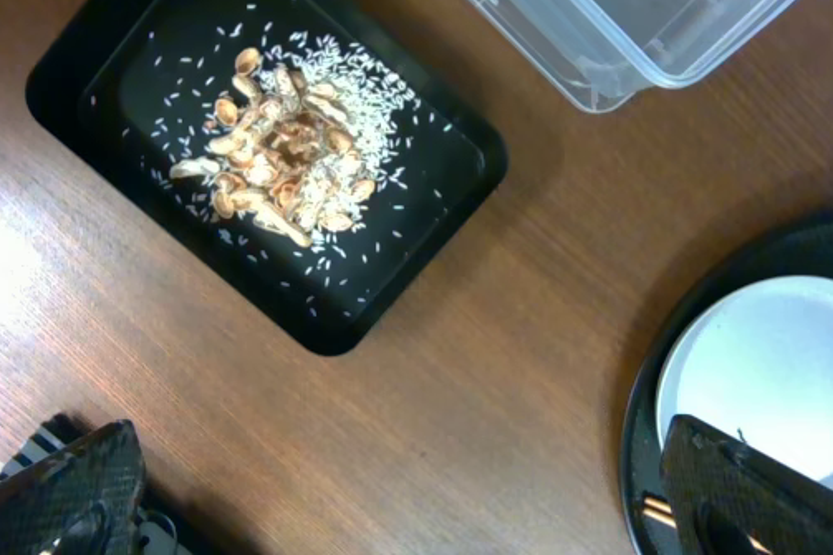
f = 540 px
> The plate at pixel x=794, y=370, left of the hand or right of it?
Right, I think.
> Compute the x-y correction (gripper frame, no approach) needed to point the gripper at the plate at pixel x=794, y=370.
The gripper should go 11.0 inches right and 6.7 inches down.
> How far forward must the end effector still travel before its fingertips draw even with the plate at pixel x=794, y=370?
It's 9.5 inches.
